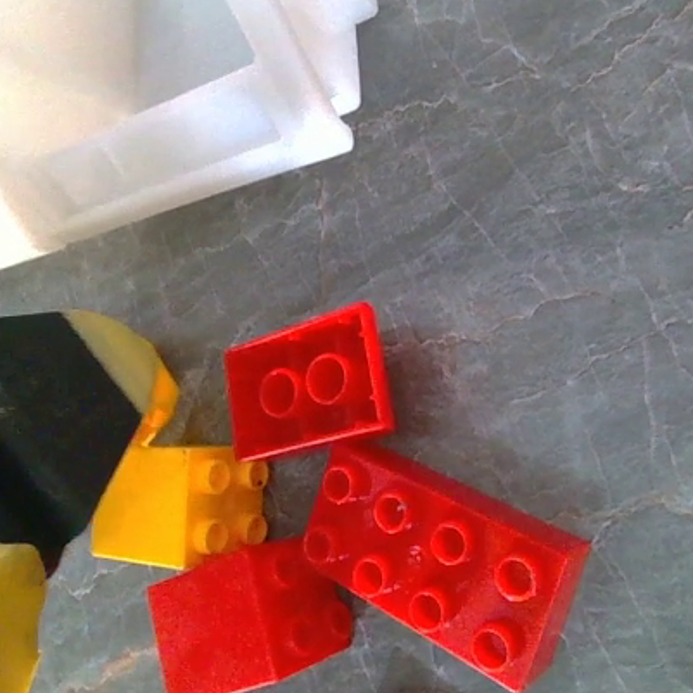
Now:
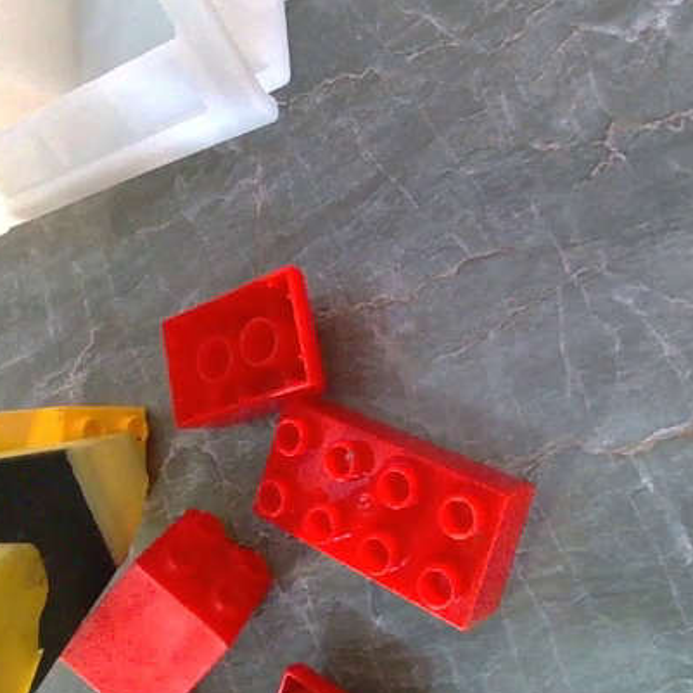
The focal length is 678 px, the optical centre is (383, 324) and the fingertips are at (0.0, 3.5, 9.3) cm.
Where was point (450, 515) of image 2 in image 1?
[506, 575]
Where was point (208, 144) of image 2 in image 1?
[278, 170]
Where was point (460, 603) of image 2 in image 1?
[515, 667]
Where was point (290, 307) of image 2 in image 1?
[362, 345]
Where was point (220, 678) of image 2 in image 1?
out of view
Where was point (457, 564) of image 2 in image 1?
[512, 626]
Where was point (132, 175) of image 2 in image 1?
[197, 198]
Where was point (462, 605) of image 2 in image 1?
[517, 669]
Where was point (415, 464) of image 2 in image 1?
[470, 519]
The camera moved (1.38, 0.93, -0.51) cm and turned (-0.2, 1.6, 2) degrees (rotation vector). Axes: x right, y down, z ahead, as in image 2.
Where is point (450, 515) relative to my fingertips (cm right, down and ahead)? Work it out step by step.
Same point in image 1: (506, 575)
Lens distortion: small
Corrected for the turn = (506, 575) rotated by (0.2, -1.6, -2) degrees = (495, 567)
Shift in y = 567 - 515 = 52 px
Pixels from centre = 567 - 324 = 243 px
Depth = (focal length * move down - pixels from centre * move ahead) / shift = (678 * 0.93 - 243 * (-0.51)) / 52 = (630.54 - (-123.93)) / 52 = 754.47 / 52 = 14.5 cm
Right of the camera = (x - centre x) * depth / focal length = (450 - 383) * 14.5 / 678 = 1.4 cm
Down from the camera = (y - centre y) * depth / focal length = (515 - 324) * 14.5 / 678 = 4.1 cm
From the fingertips = (right, down, depth) - fingertips = (1.4, 4.1, 14.5) - (0.0, 3.5, 9.3) = (1.4, 0.6, 5.2) cm
Is that point where the fingertips would close? no
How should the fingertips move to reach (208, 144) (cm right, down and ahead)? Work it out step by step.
Same point in image 1: (278, 170)
Lens distortion: small
Corrected for the turn = (278, 170) rotated by (0.2, -1.6, -2) degrees = (253, 171)
Shift in x = 253 - 208 = 45 px
Pixels from centre = 253 - 383 = -130 px
Depth = (focal length * move right - pixels from centre * move ahead) / shift = (678 * 1.38 - (-130) * (-0.51)) / 45 = (935.64 - 66.3) / 45 = 869.34 / 45 = 19.3 cm
Right of the camera = (x - centre x) * depth / focal length = (208 - 383) * 19.3 / 678 = -5.0 cm
Down from the camera = (y - centre y) * depth / focal length = (144 - 324) * 19.3 / 678 = -5.1 cm
From the fingertips = (right, down, depth) - fingertips = (-5.0, -5.1, 19.3) - (0.0, 3.5, 9.3) = (-5.0, -8.6, 10.0) cm
Is that point where the fingertips would close? no
